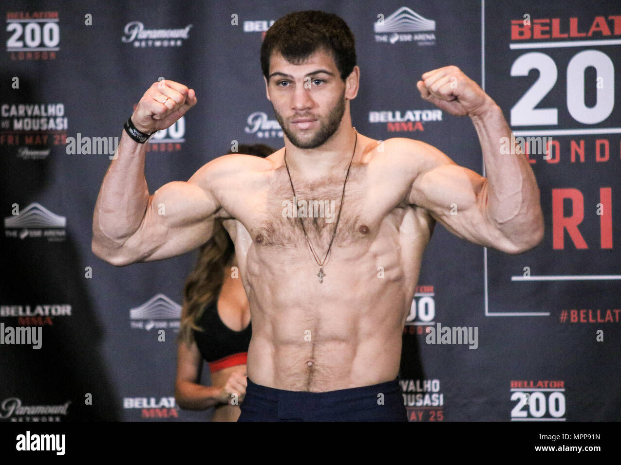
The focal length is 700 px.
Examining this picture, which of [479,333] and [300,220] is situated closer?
[300,220]

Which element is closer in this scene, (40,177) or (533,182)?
(533,182)

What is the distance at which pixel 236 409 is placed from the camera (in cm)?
279

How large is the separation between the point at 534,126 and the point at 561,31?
47 cm

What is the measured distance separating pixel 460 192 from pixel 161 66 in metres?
1.94

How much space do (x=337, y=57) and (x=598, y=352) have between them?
2.02m

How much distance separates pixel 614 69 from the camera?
327 centimetres

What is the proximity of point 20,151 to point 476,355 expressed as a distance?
8.20ft

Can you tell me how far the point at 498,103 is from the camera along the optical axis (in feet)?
11.0

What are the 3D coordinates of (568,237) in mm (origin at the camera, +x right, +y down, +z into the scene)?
(1229, 24, 3314)

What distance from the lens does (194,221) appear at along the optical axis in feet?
7.80

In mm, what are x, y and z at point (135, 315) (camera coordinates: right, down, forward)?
(-882, 419, 3505)

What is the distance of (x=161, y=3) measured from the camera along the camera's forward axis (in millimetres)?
3505

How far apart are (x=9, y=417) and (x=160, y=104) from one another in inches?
84.4

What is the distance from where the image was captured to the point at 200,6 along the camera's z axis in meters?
3.49

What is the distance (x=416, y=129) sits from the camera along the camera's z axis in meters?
3.39

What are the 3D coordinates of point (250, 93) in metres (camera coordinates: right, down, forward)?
(-0.30, -0.70, 3.48)

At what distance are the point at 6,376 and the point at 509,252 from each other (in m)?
2.61

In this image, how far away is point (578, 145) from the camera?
130 inches

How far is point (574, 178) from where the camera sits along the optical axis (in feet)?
10.8
